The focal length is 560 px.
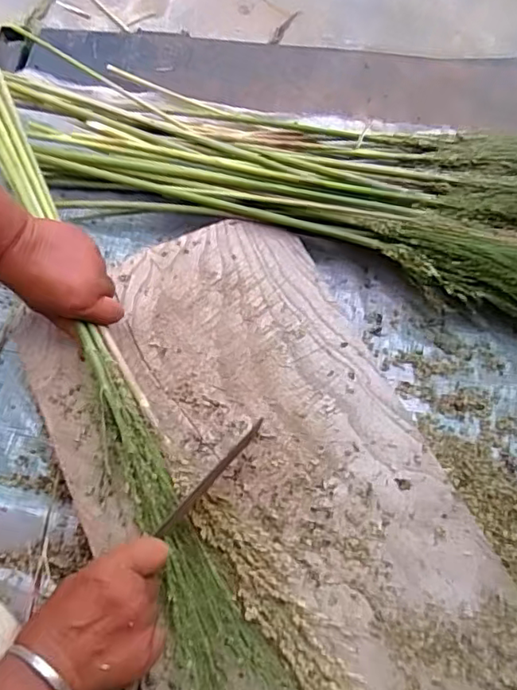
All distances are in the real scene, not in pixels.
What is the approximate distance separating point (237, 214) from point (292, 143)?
126 millimetres

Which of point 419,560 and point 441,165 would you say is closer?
point 419,560

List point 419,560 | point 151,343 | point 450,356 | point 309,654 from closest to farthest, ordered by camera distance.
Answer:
point 309,654 → point 419,560 → point 151,343 → point 450,356

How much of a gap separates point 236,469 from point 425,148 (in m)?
0.432

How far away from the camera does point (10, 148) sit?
0.519 metres

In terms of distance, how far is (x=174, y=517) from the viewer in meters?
0.472

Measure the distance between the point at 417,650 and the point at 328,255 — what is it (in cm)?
39.6

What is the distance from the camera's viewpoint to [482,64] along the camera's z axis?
778mm

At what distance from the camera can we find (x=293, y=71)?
72.7cm

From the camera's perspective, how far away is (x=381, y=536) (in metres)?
0.488

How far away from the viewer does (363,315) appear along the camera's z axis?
622 mm

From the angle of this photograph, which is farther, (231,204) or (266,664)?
(231,204)

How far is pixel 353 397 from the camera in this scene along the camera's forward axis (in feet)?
1.748

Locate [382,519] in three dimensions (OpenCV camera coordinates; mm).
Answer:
(108, 150, 494)

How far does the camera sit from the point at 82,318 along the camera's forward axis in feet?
1.615

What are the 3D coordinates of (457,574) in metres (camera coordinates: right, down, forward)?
(0.168, 0.192, 0.480)

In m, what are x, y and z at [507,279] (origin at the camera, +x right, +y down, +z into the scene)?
(0.250, -0.067, 0.562)

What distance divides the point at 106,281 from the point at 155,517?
0.208 m

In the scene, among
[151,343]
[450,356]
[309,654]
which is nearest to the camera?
[309,654]

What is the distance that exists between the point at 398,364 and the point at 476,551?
197 millimetres

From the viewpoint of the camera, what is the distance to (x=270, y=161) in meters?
0.622

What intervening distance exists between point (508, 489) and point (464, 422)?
0.245 ft

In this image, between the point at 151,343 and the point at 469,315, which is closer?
the point at 151,343
